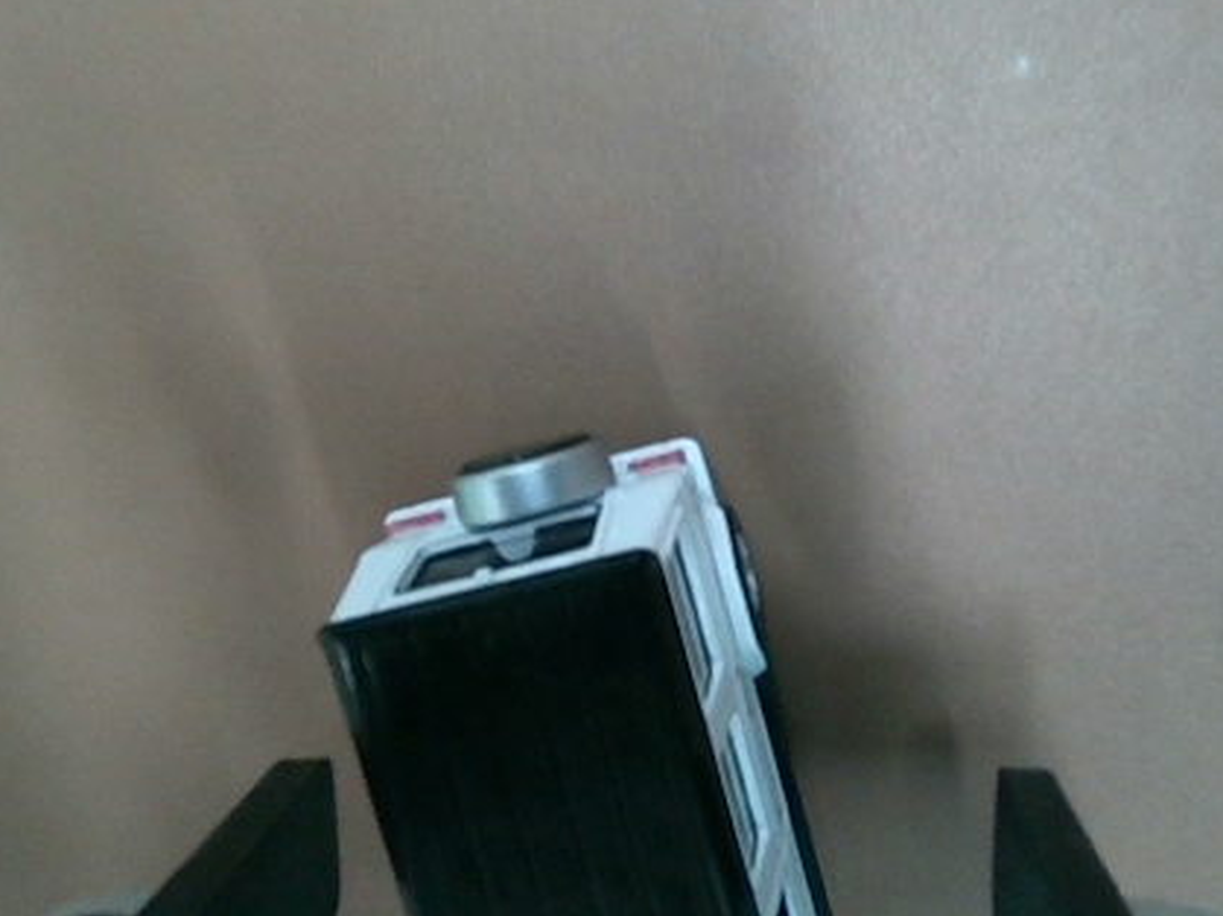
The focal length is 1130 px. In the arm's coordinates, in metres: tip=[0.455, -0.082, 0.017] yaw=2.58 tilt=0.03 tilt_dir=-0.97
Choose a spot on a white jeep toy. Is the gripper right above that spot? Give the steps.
White jeep toy: at (591, 768)
Spot straight below the gripper: (676, 797)
Error right in the picture ≈ -0.007 m
Error up in the picture ≈ 0.020 m
Picture right, in the arm's axes = (cos(yaw), sin(yaw)) = (cos(2.58), sin(2.58)) = (-0.846, 0.533)
Picture up, in the arm's axes = (-sin(yaw), cos(yaw)) = (-0.533, -0.846)
Move = error right · picture right + error up · picture up = -0.007 · (-0.846, 0.533) + 0.020 · (-0.533, -0.846) = (-0.005, -0.021) m
Goal = tip + move = (0.455, -0.082) + (-0.005, -0.021) = (0.450, -0.103) m
Distance to move = √((-0.005)² + (-0.021)²) = 0.022 m
Lined up (within 0.02 m)? 0.022 ≥ 0.02, so no
